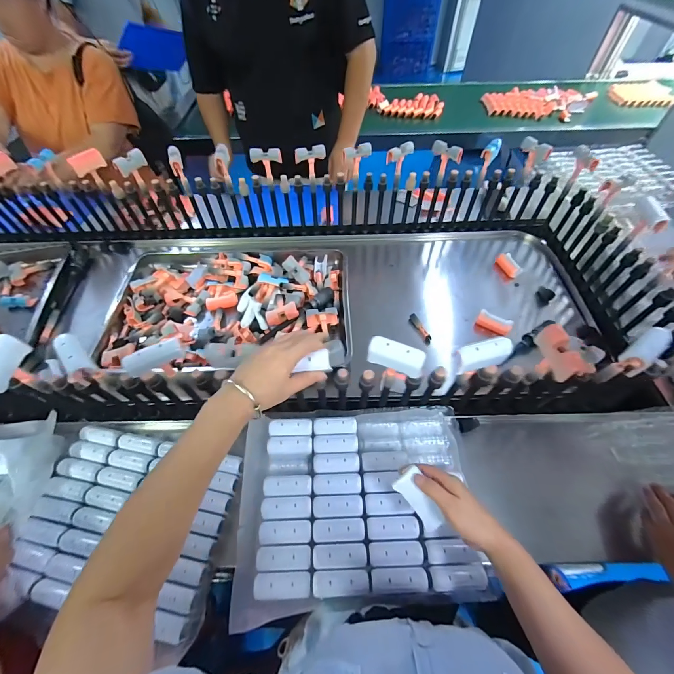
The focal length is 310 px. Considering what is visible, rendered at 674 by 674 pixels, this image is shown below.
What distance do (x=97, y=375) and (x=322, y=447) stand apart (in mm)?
367

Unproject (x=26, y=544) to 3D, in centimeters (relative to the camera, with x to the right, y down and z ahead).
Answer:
(-47.8, 32.0, 47.9)

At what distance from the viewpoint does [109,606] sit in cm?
24.6

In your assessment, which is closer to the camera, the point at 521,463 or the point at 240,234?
the point at 521,463

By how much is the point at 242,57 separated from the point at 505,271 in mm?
994

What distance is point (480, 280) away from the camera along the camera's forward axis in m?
1.113

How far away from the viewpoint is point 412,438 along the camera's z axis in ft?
1.860

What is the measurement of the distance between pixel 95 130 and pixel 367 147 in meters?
0.873

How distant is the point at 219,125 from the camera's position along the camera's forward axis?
112.3 cm

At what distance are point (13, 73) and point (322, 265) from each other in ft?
3.556

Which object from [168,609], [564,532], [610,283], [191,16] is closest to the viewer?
[168,609]

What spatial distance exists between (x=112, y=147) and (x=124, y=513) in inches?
46.77

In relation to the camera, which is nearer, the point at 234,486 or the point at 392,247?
the point at 234,486

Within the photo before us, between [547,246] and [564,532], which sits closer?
[564,532]

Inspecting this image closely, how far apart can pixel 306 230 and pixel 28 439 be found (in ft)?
2.645

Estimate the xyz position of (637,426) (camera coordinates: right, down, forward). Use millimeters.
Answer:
(562, 168, 594)

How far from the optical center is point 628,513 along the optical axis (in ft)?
1.799

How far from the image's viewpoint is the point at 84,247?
95.0 centimetres

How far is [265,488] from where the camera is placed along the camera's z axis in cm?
49.1

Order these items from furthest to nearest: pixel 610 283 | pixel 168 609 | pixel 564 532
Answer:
pixel 610 283 > pixel 564 532 > pixel 168 609

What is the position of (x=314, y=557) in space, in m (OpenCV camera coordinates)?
(-0.032, 0.312, 0.443)

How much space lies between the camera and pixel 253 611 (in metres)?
0.428

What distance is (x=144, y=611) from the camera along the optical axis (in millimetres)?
258
